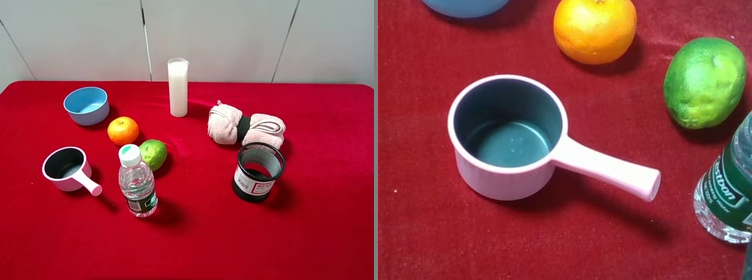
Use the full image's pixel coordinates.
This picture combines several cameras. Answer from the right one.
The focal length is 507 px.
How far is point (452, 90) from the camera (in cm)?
46.0
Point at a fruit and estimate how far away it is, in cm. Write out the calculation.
Location: (596, 23)
Endpoints: (553, 23), (636, 23)
Span in the image = 636 − 553 = 83 px
Physical span ≈ 7.5 cm
Distance = focal length × physical span ÷ span in the image = 507 × 7.5 ÷ 83 = 45.8 cm
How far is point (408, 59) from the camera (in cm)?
47.7
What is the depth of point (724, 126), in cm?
45.4
